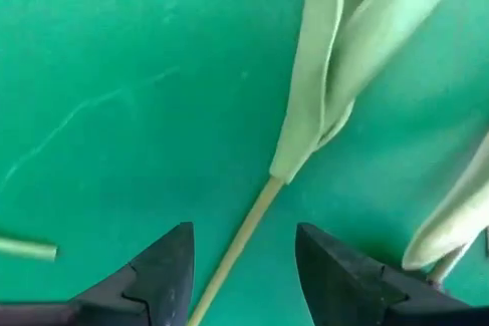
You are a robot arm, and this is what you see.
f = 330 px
If only the left half of the picture were blacked out, would the green leaf at pixel [331, 69] be mostly blacked out too?
Answer: No
Horizontally speaking, is the pale stem at pixel [232, 255] between the green leaf at pixel [331, 69] and the left edge of the image?
Answer: Yes
